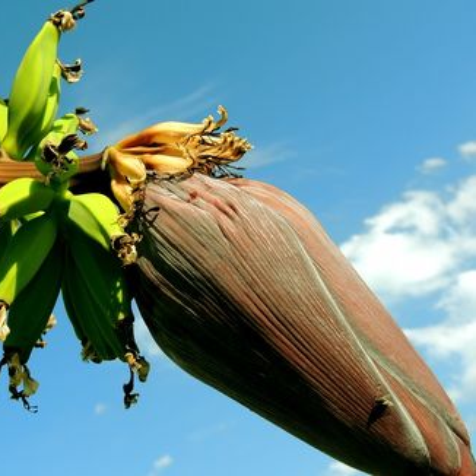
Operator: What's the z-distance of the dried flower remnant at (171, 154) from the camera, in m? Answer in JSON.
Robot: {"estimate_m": 0.915}
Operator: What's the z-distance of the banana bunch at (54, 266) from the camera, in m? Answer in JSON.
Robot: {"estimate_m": 0.916}
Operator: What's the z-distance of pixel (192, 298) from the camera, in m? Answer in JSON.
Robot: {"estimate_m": 0.837}
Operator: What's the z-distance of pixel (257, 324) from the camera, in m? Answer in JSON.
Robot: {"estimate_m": 0.813}
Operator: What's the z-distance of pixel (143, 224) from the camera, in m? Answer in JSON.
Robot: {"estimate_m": 0.874}
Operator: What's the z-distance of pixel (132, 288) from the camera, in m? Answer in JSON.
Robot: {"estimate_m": 0.882}
